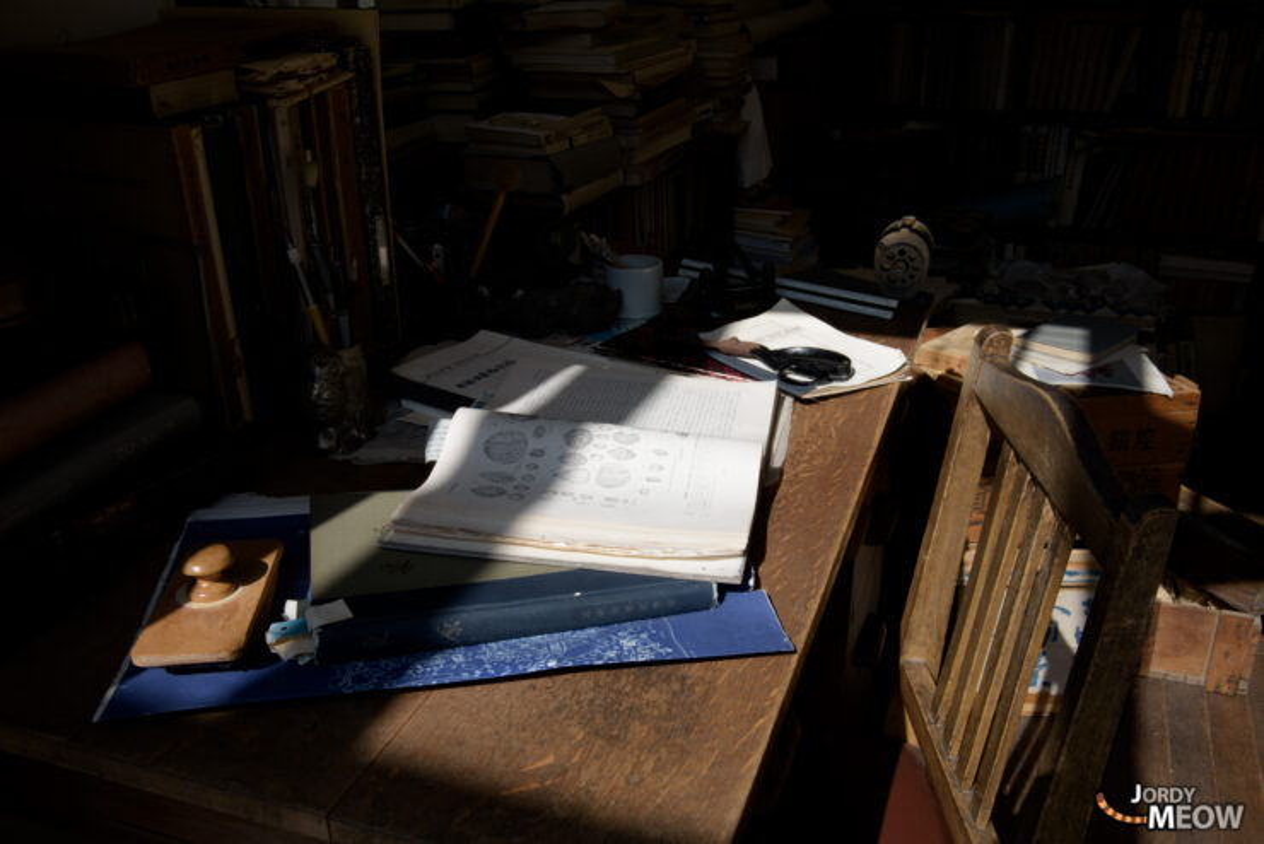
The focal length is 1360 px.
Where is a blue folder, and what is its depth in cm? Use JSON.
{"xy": [427, 667], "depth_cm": 80.8}
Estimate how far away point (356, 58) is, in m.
1.124
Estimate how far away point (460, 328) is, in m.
1.273
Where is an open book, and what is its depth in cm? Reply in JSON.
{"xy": [600, 472], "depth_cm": 94.5}
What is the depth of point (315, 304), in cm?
103.8
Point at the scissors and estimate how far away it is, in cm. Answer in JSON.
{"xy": [793, 361], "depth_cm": 121.1}
